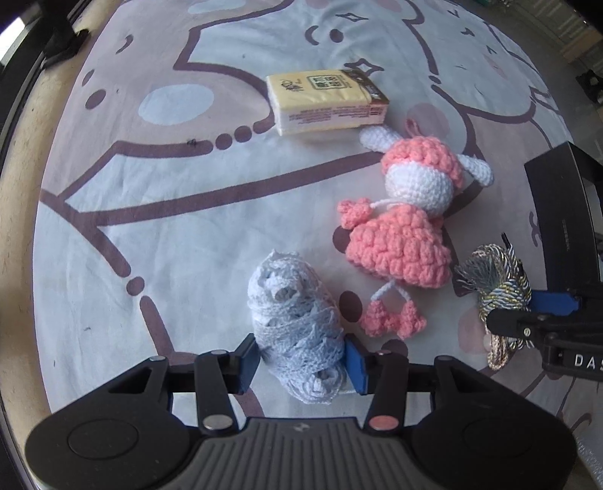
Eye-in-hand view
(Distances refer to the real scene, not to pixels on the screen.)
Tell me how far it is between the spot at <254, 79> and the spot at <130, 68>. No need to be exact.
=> 0.13 m
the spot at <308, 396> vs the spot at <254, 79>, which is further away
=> the spot at <254, 79>
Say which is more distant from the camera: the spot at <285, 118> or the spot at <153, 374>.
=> the spot at <285, 118>
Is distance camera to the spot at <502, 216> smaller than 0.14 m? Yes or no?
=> no
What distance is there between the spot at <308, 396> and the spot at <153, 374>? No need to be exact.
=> 0.08 m
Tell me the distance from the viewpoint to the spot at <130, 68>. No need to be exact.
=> 0.17 m
